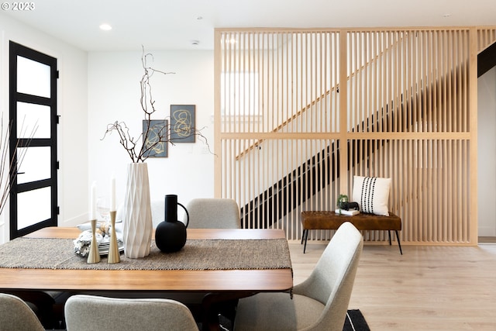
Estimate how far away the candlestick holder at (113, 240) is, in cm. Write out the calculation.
Edge pixels: (114, 210), (114, 264)
True size ~ 24.4 cm
Size in the image = 264 - 210 = 54 px
Focal length ~ 390 px
Distance from the camera = focal length * true size / size in the image = 390 * 24.4 / 54 = 176.2 cm
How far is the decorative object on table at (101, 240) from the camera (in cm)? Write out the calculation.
Edge pixels: (73, 242), (122, 242)
True size ~ 24.6 cm
Size in the image = 122 - 73 = 49 px
Distance from the camera = focal length * true size / size in the image = 390 * 24.6 / 49 = 195.8 cm
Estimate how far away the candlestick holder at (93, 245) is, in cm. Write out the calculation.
Edge pixels: (93, 219), (93, 263)
True size ~ 20.4 cm
Size in the image = 263 - 219 = 44 px
Distance from the camera = focal length * true size / size in the image = 390 * 20.4 / 44 = 180.8 cm
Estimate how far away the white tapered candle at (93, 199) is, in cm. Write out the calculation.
Edge pixels: (92, 183), (93, 220)
True size ~ 16.9 cm
Size in the image = sqrt((93 - 92)**2 + (220 - 183)**2) = 37 px
Distance from the camera = focal length * true size / size in the image = 390 * 16.9 / 37 = 178.1 cm
